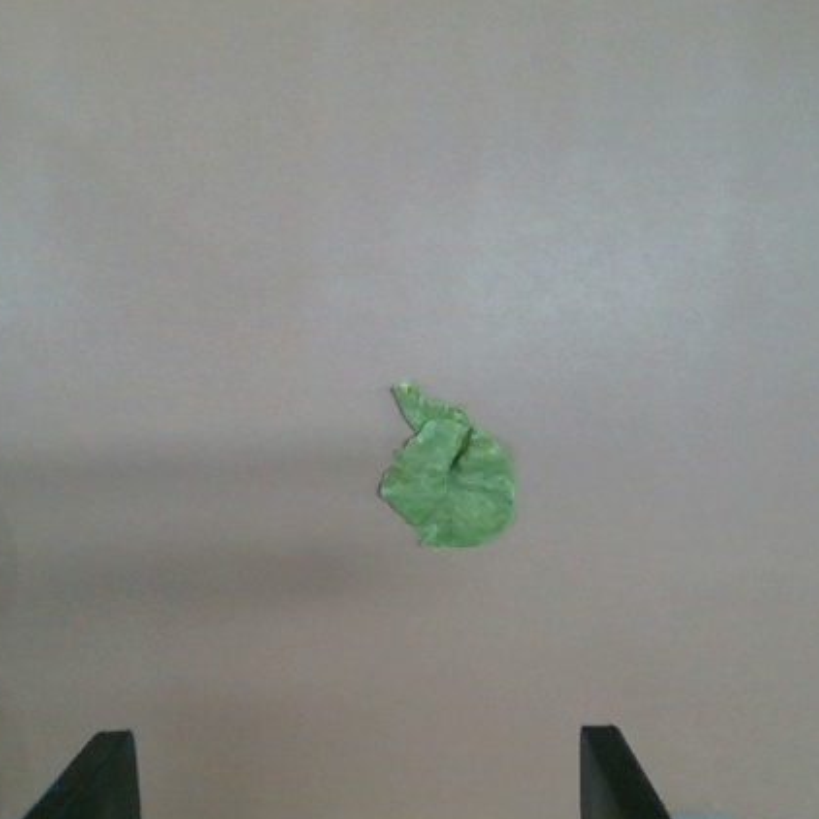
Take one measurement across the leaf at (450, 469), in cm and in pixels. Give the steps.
Physical size ≈ 11.5 cm
Opposite edges: (441, 546), (458, 409)
Apparent size = √((458 − 441)² + (546 − 409)²) = 138 px
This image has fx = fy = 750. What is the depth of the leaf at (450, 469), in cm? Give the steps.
Depth = focal length × physical size ÷ apparent size = 750 × 11.5 ÷ 138 = 62.5 cm
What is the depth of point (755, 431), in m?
0.606
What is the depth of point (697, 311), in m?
0.593
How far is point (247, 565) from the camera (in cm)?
63.9
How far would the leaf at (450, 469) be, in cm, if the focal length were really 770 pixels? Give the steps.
Depth = focal length × physical size ÷ apparent size = 770 × 11.5 ÷ 138 = 64.2 cm
